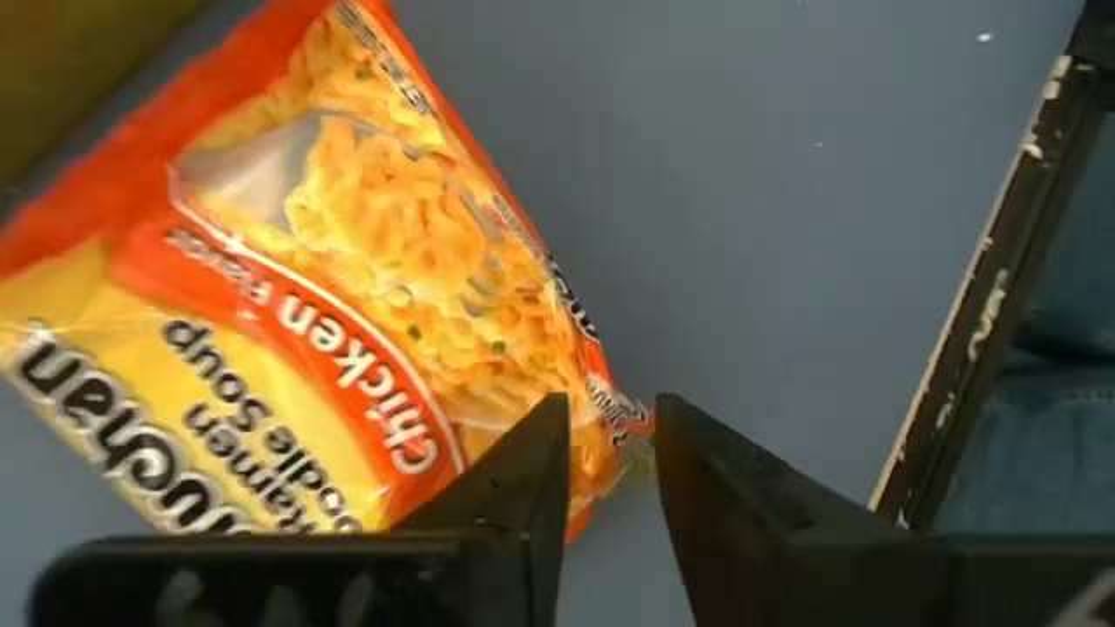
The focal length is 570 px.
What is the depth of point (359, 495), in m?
0.122
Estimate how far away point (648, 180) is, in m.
0.151
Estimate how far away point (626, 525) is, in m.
0.165
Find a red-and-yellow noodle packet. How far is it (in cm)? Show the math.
Location: (291, 316)
Endpoints: (106, 477), (516, 203)
Size in pixels = √((516 - 106)² + (477 - 203)²) = 493 px
True size ≈ 10.6 cm
Distance = focal length · true size / size in pixels = 570 · 10.6 / 493 = 12.3 cm
